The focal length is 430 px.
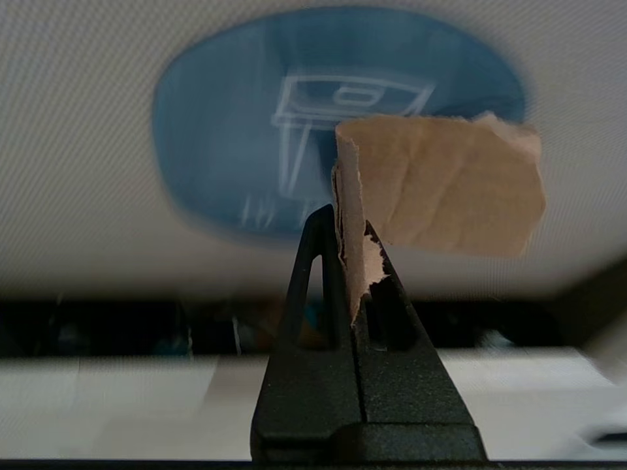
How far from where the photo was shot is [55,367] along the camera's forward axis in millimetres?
156

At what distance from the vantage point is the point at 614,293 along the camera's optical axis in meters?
0.191

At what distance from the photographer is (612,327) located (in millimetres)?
201

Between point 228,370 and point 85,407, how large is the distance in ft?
0.201

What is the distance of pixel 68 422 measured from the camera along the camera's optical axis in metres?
0.178

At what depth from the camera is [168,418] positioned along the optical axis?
19.3 cm

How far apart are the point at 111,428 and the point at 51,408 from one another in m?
0.035

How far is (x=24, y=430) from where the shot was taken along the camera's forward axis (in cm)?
17.6

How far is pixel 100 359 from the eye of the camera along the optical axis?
161mm

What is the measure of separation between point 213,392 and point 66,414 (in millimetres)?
61

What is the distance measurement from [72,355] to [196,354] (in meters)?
0.048

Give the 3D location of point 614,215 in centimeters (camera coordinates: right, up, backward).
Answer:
(10.2, 0.7, -14.5)

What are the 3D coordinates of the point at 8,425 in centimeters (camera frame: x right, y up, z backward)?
(-12.7, -7.9, -16.9)

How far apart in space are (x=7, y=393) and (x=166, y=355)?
61 millimetres

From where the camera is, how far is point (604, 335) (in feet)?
0.674

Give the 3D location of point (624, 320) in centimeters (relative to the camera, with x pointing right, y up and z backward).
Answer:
(14.1, -3.9, -19.5)

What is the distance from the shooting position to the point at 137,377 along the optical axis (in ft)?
0.536
